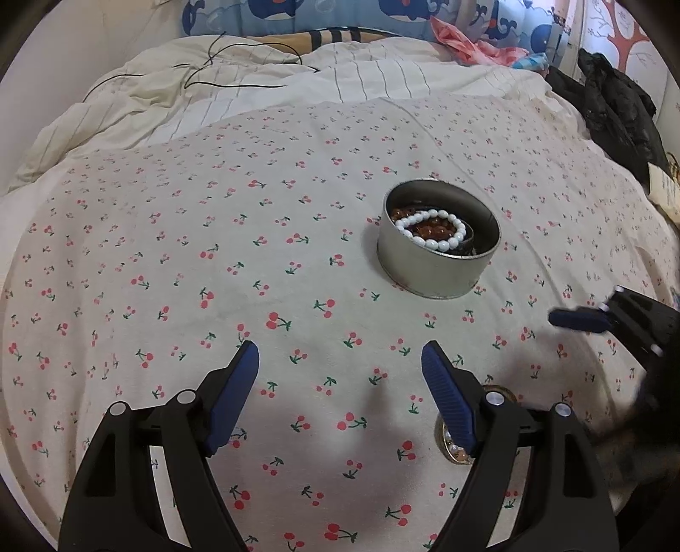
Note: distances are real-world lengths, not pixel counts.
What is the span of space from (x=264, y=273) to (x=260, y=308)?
3.0 cm

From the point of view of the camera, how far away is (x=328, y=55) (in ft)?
1.89

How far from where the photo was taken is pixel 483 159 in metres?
0.30

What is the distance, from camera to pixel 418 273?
7.20 inches

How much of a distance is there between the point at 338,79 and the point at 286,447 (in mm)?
624

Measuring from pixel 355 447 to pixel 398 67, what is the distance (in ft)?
2.30

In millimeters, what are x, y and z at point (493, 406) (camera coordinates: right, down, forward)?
(49, 41, 64)

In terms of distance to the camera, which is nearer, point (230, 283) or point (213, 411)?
point (213, 411)

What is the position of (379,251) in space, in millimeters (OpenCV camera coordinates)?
(34, -21, 214)

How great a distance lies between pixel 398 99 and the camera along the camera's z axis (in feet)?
1.37

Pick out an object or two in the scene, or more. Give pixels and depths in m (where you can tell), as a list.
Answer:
- white-bead bracelet [431, 227]
- bed [170, 254]: 0.209 m

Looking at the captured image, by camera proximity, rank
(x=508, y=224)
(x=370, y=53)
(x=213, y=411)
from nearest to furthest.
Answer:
(x=213, y=411) < (x=508, y=224) < (x=370, y=53)

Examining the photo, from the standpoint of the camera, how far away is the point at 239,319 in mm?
183

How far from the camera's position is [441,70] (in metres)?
0.48

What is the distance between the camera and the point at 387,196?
0.648 ft

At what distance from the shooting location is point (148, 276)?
198 millimetres

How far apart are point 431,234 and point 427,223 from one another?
0.03 meters

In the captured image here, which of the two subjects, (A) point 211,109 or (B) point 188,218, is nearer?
(B) point 188,218
